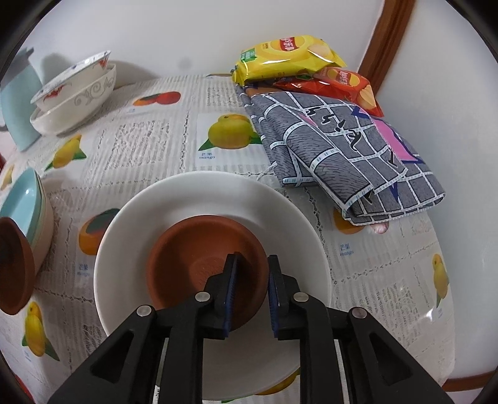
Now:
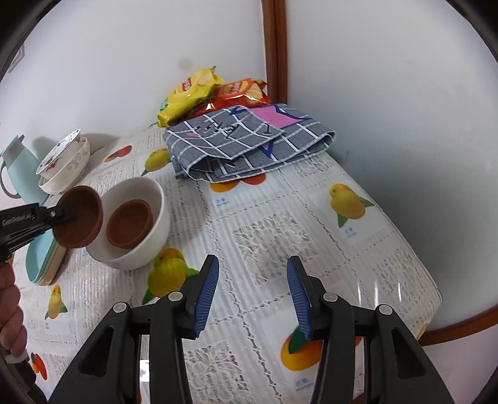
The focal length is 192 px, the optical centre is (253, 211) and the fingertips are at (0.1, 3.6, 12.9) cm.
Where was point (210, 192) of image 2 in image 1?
[333, 230]
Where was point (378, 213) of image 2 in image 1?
[451, 291]
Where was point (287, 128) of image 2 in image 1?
[407, 165]
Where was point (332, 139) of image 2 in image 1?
[441, 200]
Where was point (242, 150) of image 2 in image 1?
[382, 184]
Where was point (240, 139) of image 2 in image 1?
[368, 158]
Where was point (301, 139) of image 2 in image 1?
[422, 189]
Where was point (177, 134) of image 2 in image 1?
[291, 111]
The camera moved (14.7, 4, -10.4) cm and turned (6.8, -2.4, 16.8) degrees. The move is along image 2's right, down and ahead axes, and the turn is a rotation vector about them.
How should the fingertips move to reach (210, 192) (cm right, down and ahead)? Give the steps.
Same point in image 1: (333, 230)
Lens distortion: small
Corrected for the turn = (333, 230) rotated by (-6.8, 2.4, -16.8) degrees = (349, 228)
Parallax in x = 349 - 210 = 139 px
Pixels from centre = 349 - 253 = 96 px
Depth = (focal length × move right - pixels from centre × move ahead) / parallax = (192 × 14.7 - 96 × (-10.4)) / 139 = (2822.4 - (-998.4)) / 139 = 3820.8 / 139 = 27.5 cm
Right of the camera ≈ -6.3 cm
Down from the camera ≈ -2.8 cm
Offset = (right, down, depth) - fingertips = (-6.3, -2.8, 27.5) - (0.1, 3.6, 12.9) = (-6.4, -6.4, 14.6) cm
Between the fingers? no
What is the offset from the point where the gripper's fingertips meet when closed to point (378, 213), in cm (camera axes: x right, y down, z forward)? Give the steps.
Same point in image 1: (451, 291)
Lens distortion: too large to triangulate
Depth ≈ 22.6 cm
Right of the camera ≈ 17.3 cm
Down from the camera ≈ 0.2 cm
Offset = (right, down, depth) - fingertips = (17.3, 0.2, 22.6) - (0.1, 3.6, 12.9) = (17.2, -3.4, 9.7) cm
Between the fingers? no
